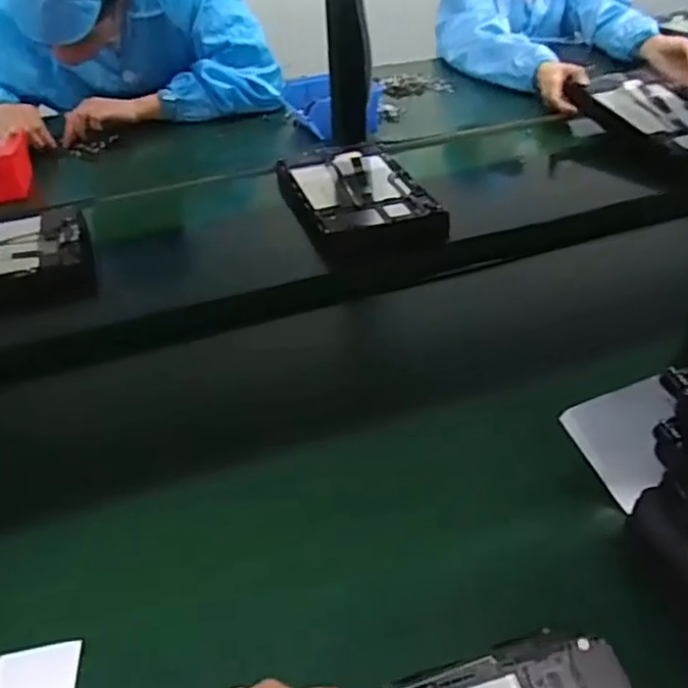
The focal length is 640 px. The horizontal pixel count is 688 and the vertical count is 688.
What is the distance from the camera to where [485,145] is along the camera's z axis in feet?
5.026

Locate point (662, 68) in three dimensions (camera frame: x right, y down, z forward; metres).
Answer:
(0.551, -0.475, 1.102)

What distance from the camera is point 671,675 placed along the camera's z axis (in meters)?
0.365

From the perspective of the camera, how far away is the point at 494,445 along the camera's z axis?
0.498 metres

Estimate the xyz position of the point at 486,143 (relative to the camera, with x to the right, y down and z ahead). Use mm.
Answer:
(341, -481, 1529)

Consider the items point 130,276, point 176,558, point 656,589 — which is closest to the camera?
point 656,589

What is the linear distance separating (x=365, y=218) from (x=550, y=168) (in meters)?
0.463

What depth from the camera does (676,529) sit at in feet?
1.078

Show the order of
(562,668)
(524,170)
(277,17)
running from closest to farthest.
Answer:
(562,668)
(524,170)
(277,17)

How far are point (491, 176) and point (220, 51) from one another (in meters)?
0.773

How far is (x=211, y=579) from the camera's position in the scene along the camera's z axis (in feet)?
1.516

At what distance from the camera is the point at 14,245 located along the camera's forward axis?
77.3cm

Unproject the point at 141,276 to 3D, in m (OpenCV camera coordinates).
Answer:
(-0.318, -0.106, 1.001)

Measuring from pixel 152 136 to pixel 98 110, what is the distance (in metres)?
0.089

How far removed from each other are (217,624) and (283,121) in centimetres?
83.7

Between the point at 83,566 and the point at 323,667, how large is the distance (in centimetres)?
18.6

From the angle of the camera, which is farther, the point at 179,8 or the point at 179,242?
the point at 179,242

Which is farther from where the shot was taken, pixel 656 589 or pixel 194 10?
pixel 194 10

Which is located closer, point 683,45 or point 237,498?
point 237,498

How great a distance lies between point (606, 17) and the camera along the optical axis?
4.096ft

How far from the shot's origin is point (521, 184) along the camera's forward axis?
4.554 ft

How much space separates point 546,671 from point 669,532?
110mm

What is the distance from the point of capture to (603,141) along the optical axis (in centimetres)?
94.8
